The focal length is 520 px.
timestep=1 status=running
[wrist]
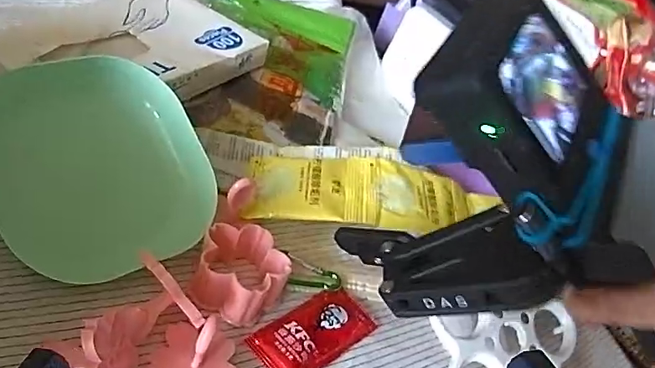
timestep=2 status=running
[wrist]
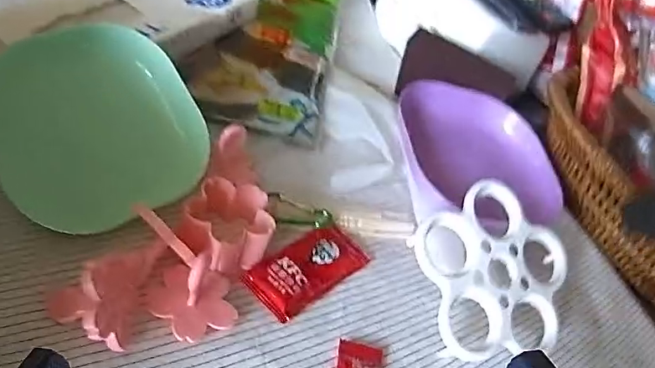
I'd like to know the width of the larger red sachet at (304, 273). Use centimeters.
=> 3.5 centimeters
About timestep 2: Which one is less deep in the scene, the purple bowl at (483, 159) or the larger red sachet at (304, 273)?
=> the larger red sachet
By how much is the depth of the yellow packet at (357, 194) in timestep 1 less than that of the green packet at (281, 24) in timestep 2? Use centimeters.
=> 13.0 centimeters
